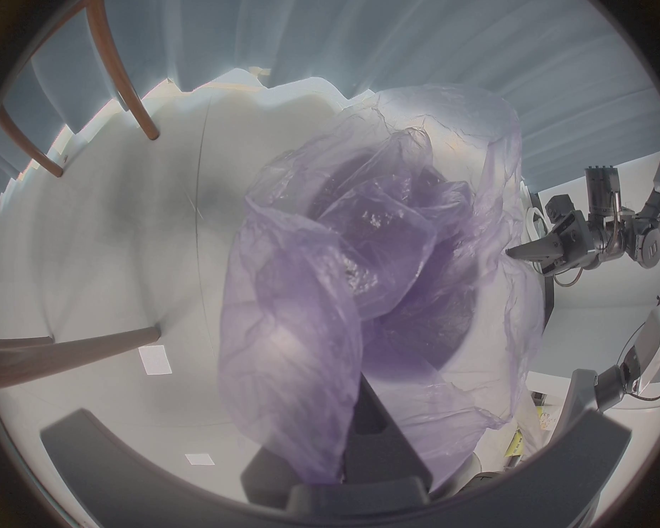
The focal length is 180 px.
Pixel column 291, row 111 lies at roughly 39.3 cm from the camera.
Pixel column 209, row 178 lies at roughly 31.4 cm from the camera.
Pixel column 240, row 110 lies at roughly 34.7 cm from the camera.
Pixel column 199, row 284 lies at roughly 29.1 cm from the camera.
